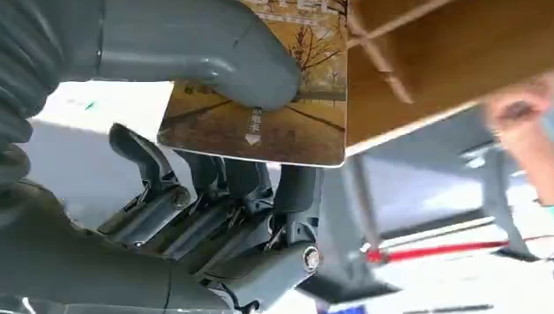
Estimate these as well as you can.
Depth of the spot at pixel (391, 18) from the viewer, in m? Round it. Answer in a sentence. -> The range from the camera to the spot at pixel (391, 18) is 0.19 metres.
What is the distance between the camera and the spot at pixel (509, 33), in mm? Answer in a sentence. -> Looking through the camera, the spot at pixel (509, 33) is about 200 millimetres away.
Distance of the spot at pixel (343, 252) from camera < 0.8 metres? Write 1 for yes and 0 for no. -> 0
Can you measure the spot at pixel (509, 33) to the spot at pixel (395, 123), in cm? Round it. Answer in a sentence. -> The distance of the spot at pixel (509, 33) from the spot at pixel (395, 123) is about 8 centimetres.
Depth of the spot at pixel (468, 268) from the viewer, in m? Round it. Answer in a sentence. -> Looking through the camera, the spot at pixel (468, 268) is about 6.31 metres away.
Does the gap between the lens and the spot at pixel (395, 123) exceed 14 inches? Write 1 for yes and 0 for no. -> 0
